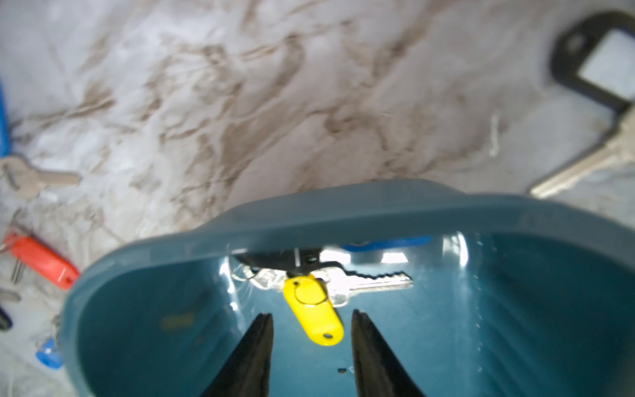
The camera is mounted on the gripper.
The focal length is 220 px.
Q: how far away is the spot at pixel 407,243 from the camera in this shot
Give it in meters.
A: 0.107 m
Q: Compare the depth of the spot at pixel 402,147 and the spot at pixel 67,298. Which is farther?
A: The spot at pixel 402,147
Q: Depth to the spot at pixel 524,64, please. Give it in meters.
A: 0.085 m
Q: How far is the spot at pixel 67,298 away from the spot at pixel 396,28, in meters?
A: 0.136 m
Q: dist the spot at pixel 543,192 to the spot at pixel 402,147, in meters?
A: 0.062 m
Q: Can you tell how far the spot at pixel 543,192 is from the camera, in meters?
A: 0.096 m
